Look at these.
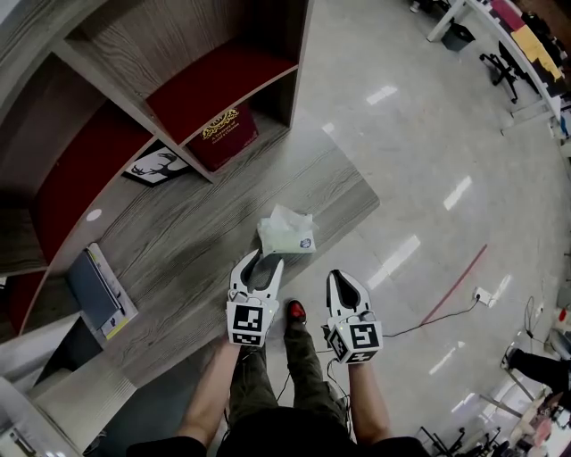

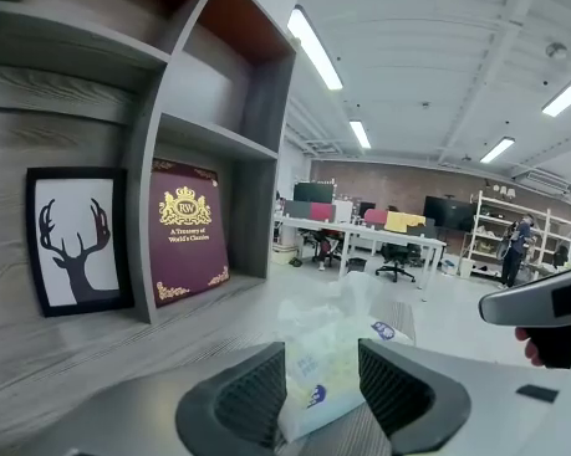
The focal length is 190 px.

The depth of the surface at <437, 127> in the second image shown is 2.6 m.
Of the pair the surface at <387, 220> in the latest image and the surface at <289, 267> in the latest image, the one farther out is the surface at <289, 267> in the latest image.
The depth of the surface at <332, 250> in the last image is 3.1 m.
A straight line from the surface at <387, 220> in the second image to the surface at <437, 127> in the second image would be 2.5 m long.
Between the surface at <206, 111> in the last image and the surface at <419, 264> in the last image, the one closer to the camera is the surface at <206, 111> in the last image.
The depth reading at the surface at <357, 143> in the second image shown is 4.2 m.
